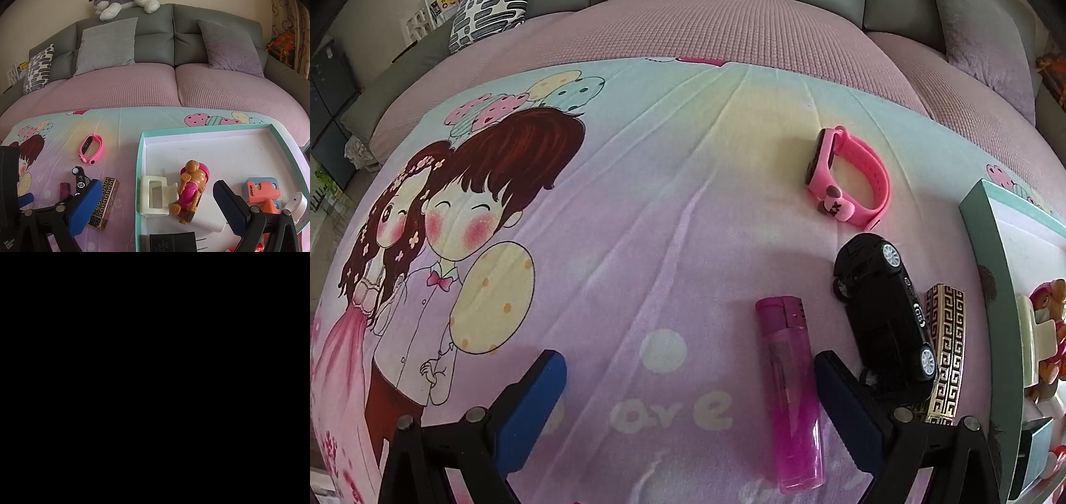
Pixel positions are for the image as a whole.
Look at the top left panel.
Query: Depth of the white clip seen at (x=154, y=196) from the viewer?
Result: It's about 6 in away.
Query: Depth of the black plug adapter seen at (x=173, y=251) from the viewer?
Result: It's about 4 in away.
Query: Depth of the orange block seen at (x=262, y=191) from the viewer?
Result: It's about 5 in away.
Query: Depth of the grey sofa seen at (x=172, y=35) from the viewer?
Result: It's about 30 in away.
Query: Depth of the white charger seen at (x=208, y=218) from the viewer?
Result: It's about 4 in away.
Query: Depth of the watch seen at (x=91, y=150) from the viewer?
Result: It's about 10 in away.
